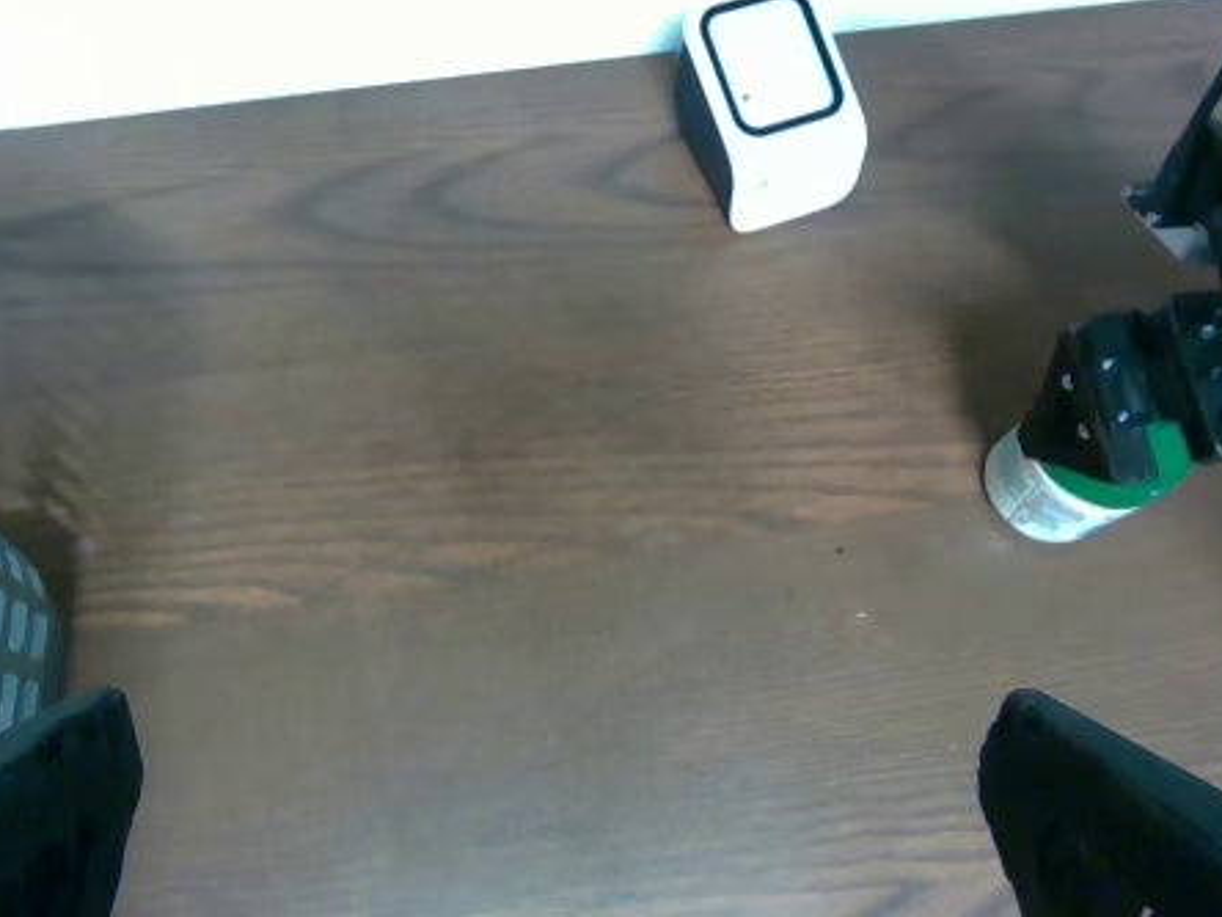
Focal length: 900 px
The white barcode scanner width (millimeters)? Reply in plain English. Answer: Around 103 millimeters, I'd say.
